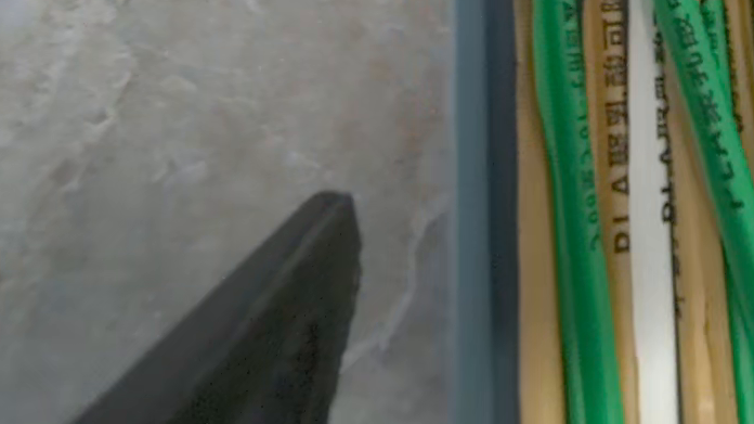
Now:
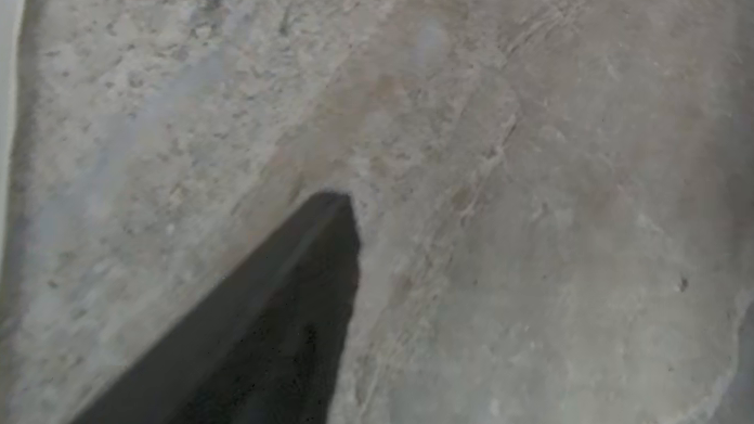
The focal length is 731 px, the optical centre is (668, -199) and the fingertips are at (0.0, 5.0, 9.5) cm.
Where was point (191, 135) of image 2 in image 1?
out of view
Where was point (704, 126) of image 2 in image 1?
[370, 45]
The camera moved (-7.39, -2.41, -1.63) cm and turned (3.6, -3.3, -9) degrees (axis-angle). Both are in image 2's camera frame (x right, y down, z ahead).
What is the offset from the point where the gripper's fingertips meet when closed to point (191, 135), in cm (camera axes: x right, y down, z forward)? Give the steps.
In image 1: out of view, so can't triangulate
Depth ≈ 15.2 cm
Right of the camera ≈ -9.9 cm
Down from the camera ≈ 6.5 cm
Offset = (right, down, depth) − fingertips = (-9.9, 6.5, 15.2) − (0.0, 5.0, 9.5) = (-9.9, 1.5, 5.7) cm
Between the fingers? no
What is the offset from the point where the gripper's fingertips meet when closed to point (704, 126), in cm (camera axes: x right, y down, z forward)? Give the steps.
In image 1: (370, 45)
Lens distortion: small
Corrected for the turn = (370, 45) rotated by (-3.6, 3.3, 9) degrees = (375, 44)
Parallax in x = 375 − 704 = -329 px
Pixels from centre = 375 − 668 = -293 px
Depth = (focal length × move right − pixels from centre × move ahead) / parallax = (731 × (-7.39) − (-293) × (-1.63)) / (-329) = (-5402.09 − 477.59) / (-329) = -5879.68 / (-329) = 17.9 cm
Right of the camera ≈ 0.9 cm
Down from the camera ≈ 7.4 cm
Offset = (right, down, depth) − fingertips = (0.9, 7.4, 17.9) − (0.0, 5.0, 9.5) = (0.9, 2.4, 8.4) cm
Between the fingers? no
